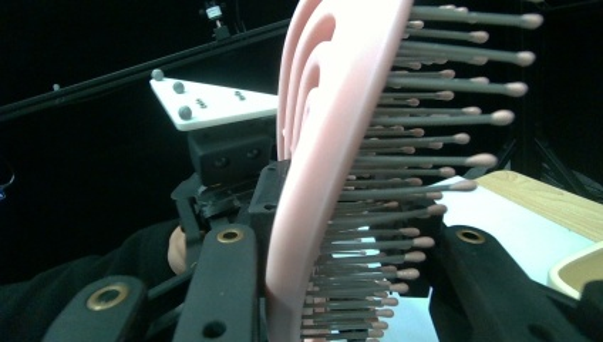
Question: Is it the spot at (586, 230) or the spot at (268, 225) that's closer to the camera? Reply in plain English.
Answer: The spot at (268, 225) sits closer.

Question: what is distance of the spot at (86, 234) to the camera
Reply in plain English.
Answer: The spot at (86, 234) sits about 1086 mm away.

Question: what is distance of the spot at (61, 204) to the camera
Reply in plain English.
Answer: Estimated at 1031 mm.

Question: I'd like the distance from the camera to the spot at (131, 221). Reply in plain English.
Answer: The spot at (131, 221) sits about 1110 mm away.

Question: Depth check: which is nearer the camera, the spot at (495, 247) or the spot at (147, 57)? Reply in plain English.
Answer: The spot at (495, 247) is closer to the camera.

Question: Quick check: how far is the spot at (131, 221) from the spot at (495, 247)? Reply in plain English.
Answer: About 1241 mm.

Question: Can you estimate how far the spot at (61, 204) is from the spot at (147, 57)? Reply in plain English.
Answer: Straight line: 569 mm.

